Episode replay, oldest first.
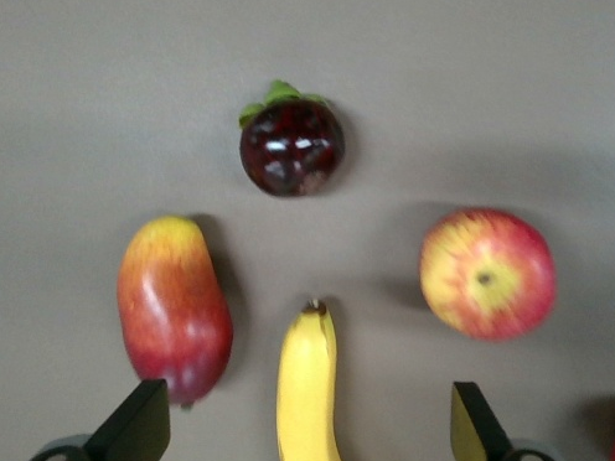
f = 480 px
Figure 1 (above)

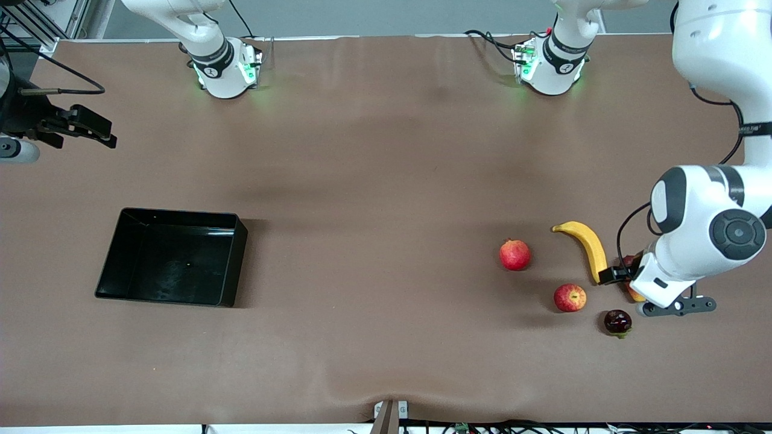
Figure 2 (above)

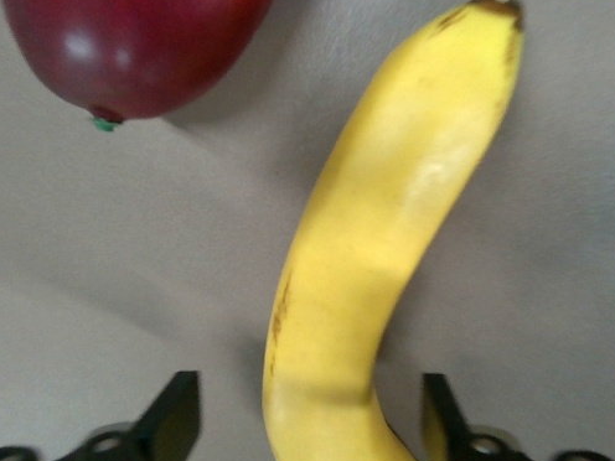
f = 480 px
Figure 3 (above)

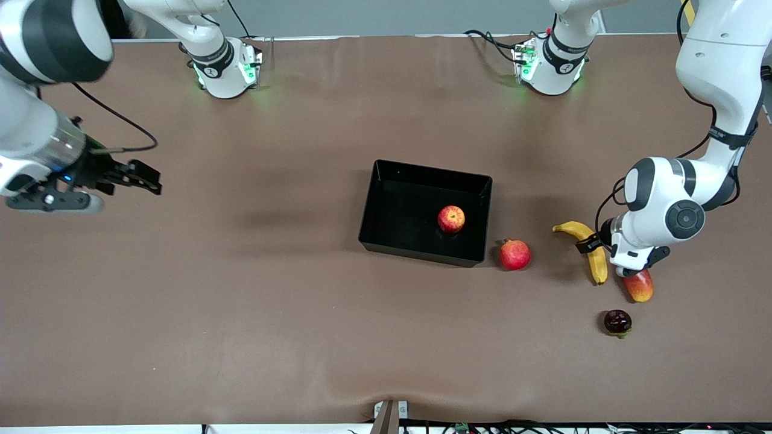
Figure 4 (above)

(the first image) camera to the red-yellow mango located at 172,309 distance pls It's roughly 11.3 inches from the lens.
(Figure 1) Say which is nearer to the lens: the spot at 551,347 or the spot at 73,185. It looks like the spot at 551,347 is nearer.
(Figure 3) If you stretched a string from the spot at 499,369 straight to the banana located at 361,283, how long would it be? That's roughly 3.0 inches.
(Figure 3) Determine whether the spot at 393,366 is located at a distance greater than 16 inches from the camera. no
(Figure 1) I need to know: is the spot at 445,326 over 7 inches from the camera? yes
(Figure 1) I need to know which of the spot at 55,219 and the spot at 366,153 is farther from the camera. It's the spot at 55,219.
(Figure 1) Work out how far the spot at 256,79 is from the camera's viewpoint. Around 12.1 inches.
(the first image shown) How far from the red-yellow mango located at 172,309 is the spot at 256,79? ~5.9 inches
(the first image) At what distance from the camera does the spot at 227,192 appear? Roughly 12.8 inches.
